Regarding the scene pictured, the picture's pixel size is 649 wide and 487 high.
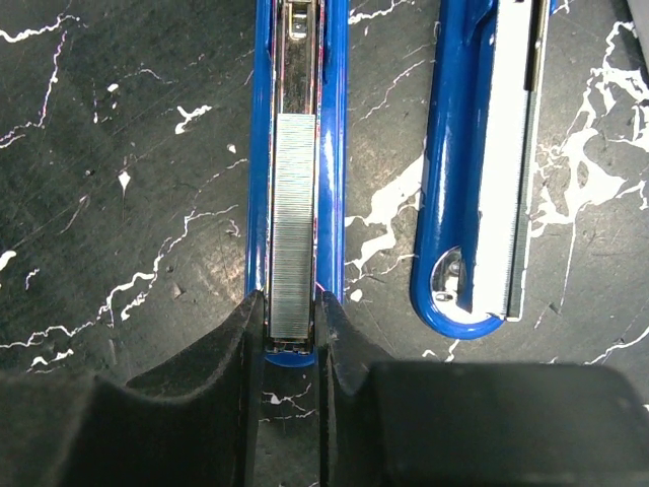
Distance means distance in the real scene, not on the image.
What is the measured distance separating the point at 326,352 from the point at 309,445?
0.323ft

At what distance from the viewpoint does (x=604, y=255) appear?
166 millimetres

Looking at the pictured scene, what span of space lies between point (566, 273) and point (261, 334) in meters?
0.120

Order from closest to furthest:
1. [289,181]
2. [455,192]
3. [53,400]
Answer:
1. [53,400]
2. [289,181]
3. [455,192]

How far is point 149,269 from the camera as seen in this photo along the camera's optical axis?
16.7 cm

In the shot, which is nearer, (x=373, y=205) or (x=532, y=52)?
(x=532, y=52)

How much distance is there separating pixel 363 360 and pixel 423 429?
55mm

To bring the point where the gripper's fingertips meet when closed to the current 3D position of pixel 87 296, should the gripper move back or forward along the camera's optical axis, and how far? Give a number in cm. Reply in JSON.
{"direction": "forward", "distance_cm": 1.8}

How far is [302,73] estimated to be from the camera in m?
0.132

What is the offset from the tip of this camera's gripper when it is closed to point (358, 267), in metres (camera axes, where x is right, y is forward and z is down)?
(0.024, 0.018, -0.010)

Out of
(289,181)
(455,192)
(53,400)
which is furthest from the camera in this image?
(455,192)

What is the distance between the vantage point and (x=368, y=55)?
0.162 metres

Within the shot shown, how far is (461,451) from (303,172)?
11.0 cm

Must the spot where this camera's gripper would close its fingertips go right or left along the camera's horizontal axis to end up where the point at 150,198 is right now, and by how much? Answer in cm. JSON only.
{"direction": "left", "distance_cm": 5.4}

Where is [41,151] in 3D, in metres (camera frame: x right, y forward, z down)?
(-0.108, 0.164, -0.035)

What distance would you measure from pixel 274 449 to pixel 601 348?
5.19 inches

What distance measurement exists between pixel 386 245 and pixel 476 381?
0.437 feet

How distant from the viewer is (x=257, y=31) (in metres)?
0.153

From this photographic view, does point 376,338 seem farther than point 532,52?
Yes

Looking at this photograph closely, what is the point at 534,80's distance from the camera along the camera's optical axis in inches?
5.34

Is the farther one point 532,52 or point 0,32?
point 0,32

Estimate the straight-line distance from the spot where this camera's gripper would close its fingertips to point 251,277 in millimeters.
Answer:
18

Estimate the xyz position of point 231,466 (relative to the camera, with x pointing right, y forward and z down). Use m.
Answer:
(-0.016, 0.072, 0.037)

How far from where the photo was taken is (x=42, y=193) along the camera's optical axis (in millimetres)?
165

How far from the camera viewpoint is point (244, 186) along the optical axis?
0.540 feet

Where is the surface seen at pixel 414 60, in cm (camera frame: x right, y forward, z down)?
(3.3, 16.2, -6.7)

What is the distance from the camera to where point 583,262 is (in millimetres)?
166
